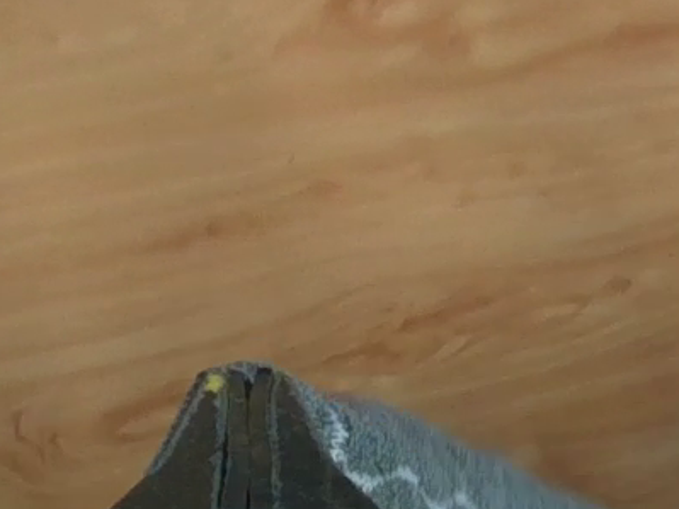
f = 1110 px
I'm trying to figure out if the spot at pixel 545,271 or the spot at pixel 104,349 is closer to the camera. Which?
spot at pixel 104,349
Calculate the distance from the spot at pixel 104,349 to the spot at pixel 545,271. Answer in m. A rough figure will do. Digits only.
0.24
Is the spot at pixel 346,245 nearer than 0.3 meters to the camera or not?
No
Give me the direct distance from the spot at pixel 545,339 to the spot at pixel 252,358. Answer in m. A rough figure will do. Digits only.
0.16
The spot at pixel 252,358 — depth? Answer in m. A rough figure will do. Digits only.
0.53
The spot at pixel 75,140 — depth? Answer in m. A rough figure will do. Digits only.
0.53
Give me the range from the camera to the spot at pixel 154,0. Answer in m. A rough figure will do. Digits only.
0.57
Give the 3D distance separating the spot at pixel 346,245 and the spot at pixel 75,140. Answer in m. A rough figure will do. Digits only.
0.14
